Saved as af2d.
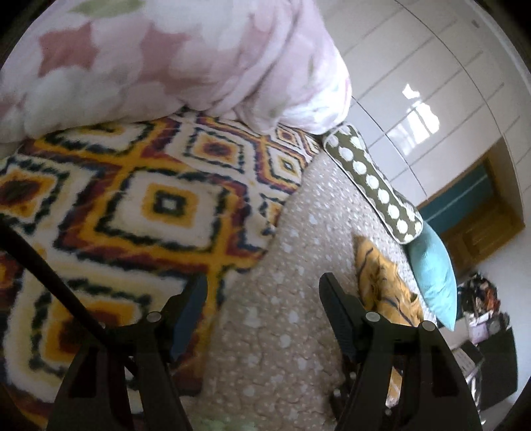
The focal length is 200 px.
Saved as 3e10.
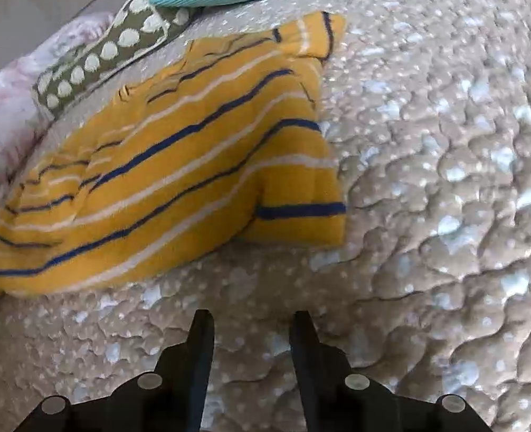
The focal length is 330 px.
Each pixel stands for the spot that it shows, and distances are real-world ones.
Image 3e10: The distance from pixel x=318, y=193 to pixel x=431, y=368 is 8.1 centimeters.
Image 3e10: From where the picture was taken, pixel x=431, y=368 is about 8.9 centimeters away.
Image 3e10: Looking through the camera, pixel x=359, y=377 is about 7.4 centimeters away.
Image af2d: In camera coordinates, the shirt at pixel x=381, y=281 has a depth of 25.8 centimeters.
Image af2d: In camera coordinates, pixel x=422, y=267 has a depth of 46.4 centimeters.
